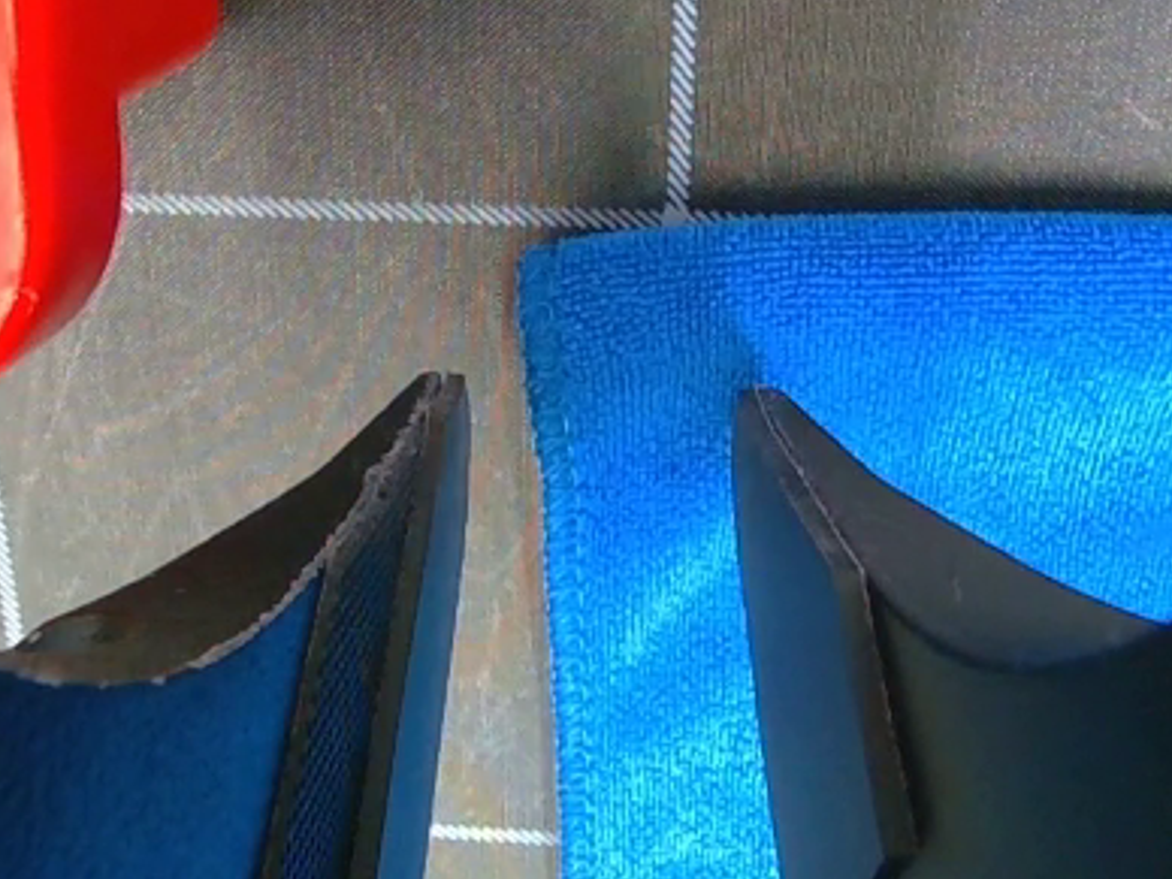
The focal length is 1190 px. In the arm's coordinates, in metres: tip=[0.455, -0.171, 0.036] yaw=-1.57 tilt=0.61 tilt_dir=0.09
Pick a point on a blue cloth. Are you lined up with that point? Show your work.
Blue cloth: pixel (1161, 406)
Spot straight below the gripper: (604, 374)
Gap right in the image ~ 0.075 m
Gap up in the image ~ -0.004 m
Image right, in the arm's axes = (cos(yaw), sin(yaw)) = (cos(-1.57), sin(-1.57)) = (0.001, -1.000)
Image up, in the arm's axes = (-sin(yaw), cos(yaw)) = (1.000, 0.001)
Move = gap right * image right + gap up * image up = 0.075 * (0.001, -1.000) + (-0.004) * (1.000, 0.001) = (-0.004, -0.075) m
Goal = tip + move = (0.455, -0.171) + (-0.004, -0.075) = (0.451, -0.246) m
Length of the move = sqrt((-0.004)**2 + (-0.075)**2) = 0.075 m
Lined up (within 0.02 m)? 0.075 >= 0.02, so no
